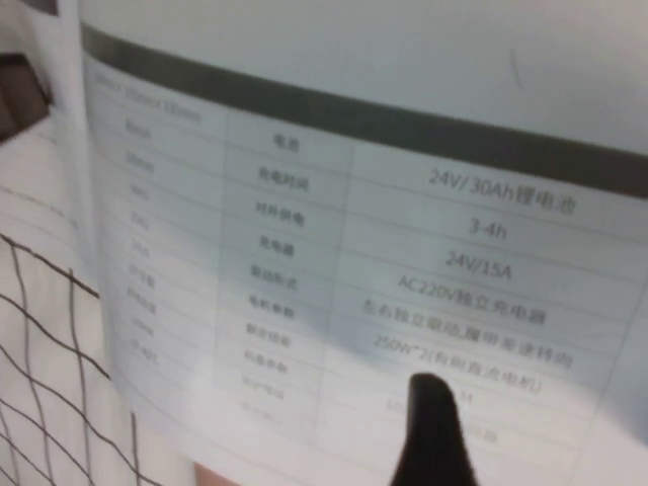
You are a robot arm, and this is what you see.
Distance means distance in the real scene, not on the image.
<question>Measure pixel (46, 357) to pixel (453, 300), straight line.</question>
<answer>9.5 in</answer>
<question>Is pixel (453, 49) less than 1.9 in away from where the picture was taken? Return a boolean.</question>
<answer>False</answer>
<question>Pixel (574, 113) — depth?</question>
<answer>4.5 in</answer>
